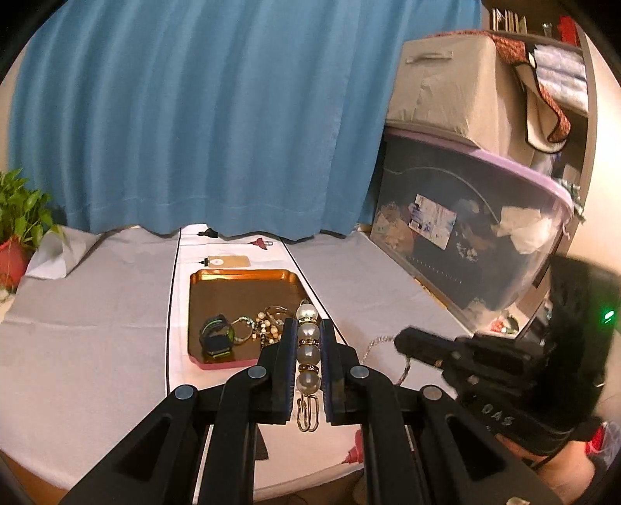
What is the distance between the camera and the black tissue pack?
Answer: No black tissue pack in view, so I can't say.
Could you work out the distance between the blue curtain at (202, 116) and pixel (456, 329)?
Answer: 35.1 in
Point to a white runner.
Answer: (183, 295)
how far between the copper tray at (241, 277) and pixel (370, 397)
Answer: 20.8 in
